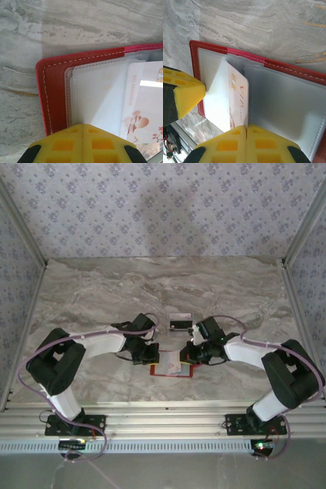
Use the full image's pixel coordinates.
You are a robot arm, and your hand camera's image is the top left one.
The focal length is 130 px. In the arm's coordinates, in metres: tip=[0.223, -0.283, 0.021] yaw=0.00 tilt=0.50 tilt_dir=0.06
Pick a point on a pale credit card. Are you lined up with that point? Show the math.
Pale credit card: at (153, 102)
Going straight down, the gripper lands at: (76, 123)
Offset right in the image ≈ 0.059 m
Offset up in the image ≈ 0.011 m
Image right, in the arm's axes = (cos(yaw), sin(yaw)) = (cos(0.00), sin(0.00)) = (1.000, 0.000)
Image up, in the arm's axes = (-sin(yaw), cos(yaw)) = (0.000, 1.000)
Move = offset right × image right + offset up × image up = 0.059 × (1.000, 0.000) + 0.011 × (0.000, 1.000) = (0.059, 0.011) m
Goal = tip + move = (0.223, -0.283) + (0.059, 0.011) = (0.282, -0.272) m
Length of the move = √(0.059² + 0.011²) = 0.060 m
Lined up (within 0.02 m)? 0.060 ≥ 0.02, so no
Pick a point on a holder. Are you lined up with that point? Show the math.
Holder: at (53, 98)
Going straight down, the gripper lands at: (76, 123)
Offset right in the image ≈ -0.017 m
Offset up in the image ≈ 0.030 m
Image right, in the arm's axes = (cos(yaw), sin(yaw)) = (cos(0.00), sin(0.00)) = (1.000, 0.000)
Image up, in the arm's axes = (-sin(yaw), cos(yaw)) = (0.000, 1.000)
Move = offset right × image right + offset up × image up = -0.017 × (1.000, 0.000) + 0.030 × (0.000, 1.000) = (-0.017, 0.030) m
Goal = tip + move = (0.223, -0.283) + (-0.017, 0.030) = (0.206, -0.253) m
Length of the move = √((-0.017)² + 0.030²) = 0.034 m
Lined up (within 0.02 m)? 0.034 ≥ 0.02, so no
